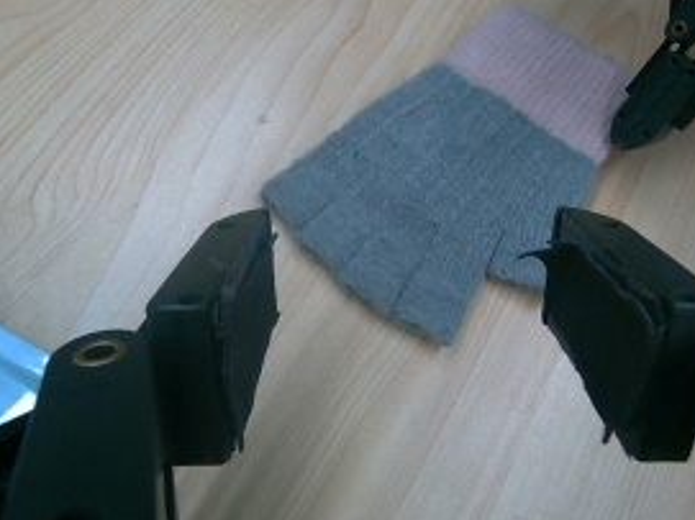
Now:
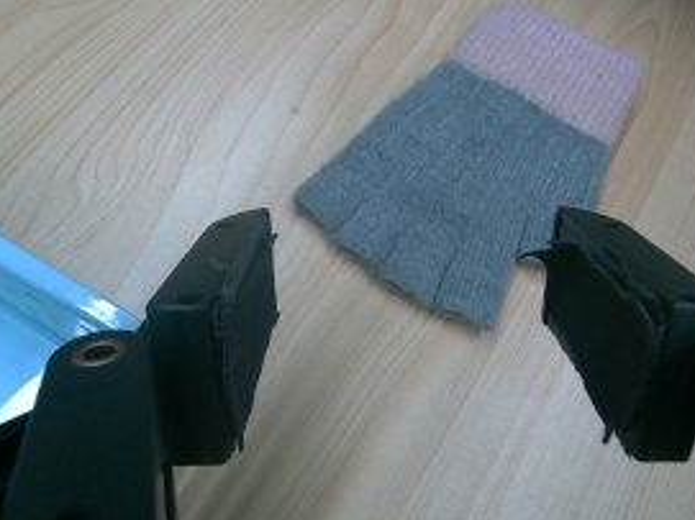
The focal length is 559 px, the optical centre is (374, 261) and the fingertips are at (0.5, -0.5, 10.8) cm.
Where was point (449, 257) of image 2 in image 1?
[414, 265]
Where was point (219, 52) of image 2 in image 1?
[181, 60]
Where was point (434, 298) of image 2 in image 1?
[393, 307]
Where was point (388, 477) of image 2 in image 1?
[367, 505]
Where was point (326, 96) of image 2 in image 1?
[295, 103]
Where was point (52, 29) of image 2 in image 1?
[4, 42]
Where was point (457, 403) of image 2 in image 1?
[438, 422]
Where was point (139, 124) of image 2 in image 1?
[99, 140]
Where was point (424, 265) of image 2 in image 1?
[386, 271]
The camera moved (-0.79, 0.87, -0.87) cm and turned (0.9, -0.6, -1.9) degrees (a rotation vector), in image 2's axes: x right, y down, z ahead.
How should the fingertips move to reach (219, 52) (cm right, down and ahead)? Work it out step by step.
Same point in image 1: (181, 60)
Lens distortion: small
With the camera's turn undone = (181, 60) rotated by (-0.9, 0.6, 1.9) degrees = (195, 64)
Disparity in x = 195 - 219 = -24 px
Pixels from centre = 195 - 374 = -179 px
Depth = (focal length · move right - pixels from centre · move ahead) / disparity = (559 · (-0.79) - (-179) · (-0.87)) / (-24) = (-441.61 - 155.73) / (-24) = -597.34 / (-24) = 24.9 cm
Right of the camera = (x - centre x) · depth / focal length = (219 - 374) · 24.9 / 559 = -6.9 cm
Down from the camera = (y - centre y) · depth / focal length = (52 - 261) · 24.9 / 559 = -9.3 cm
Offset = (right, down, depth) - fingertips = (-6.9, -9.3, 24.9) - (0.5, -0.5, 10.8) = (-7.4, -8.8, 14.1) cm
Between the fingers? no
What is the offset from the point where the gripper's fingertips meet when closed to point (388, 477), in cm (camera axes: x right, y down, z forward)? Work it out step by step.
Same point in image 1: (367, 505)
Lens distortion: small
With the camera's turn undone = (367, 505) rotated by (-0.9, 0.6, 1.9) degrees = (365, 515)
Disparity in y = 515 - 477 = 38 px
Pixels from centre = 515 - 261 = 254 px
Depth = (focal length · move down - pixels from centre · move ahead) / disparity = (559 · 0.87 - 254 · (-0.87)) / 38 = (486.33 - (-220.98)) / 38 = 707.31 / 38 = 18.6 cm
Right of the camera = (x - centre x) · depth / focal length = (388 - 374) · 18.6 / 559 = 0.5 cm
Down from the camera = (y - centre y) · depth / focal length = (477 - 261) · 18.6 / 559 = 7.2 cm
Offset = (right, down, depth) - fingertips = (0.5, 7.2, 18.6) - (0.5, -0.5, 10.8) = (0.0, 7.7, 7.8) cm
Between the fingers? no
